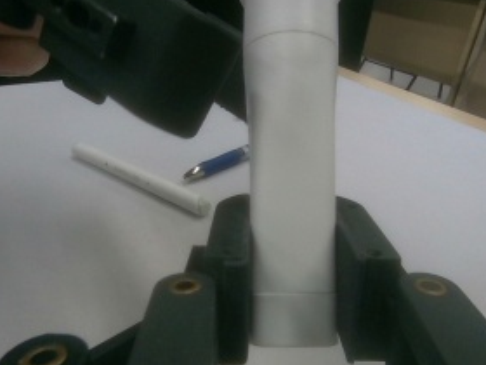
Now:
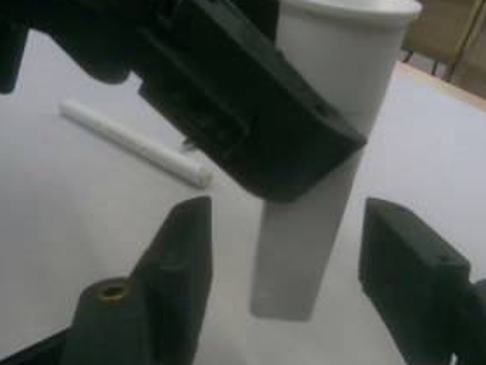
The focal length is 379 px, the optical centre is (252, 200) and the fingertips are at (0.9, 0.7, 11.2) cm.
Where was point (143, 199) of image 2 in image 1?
[150, 228]
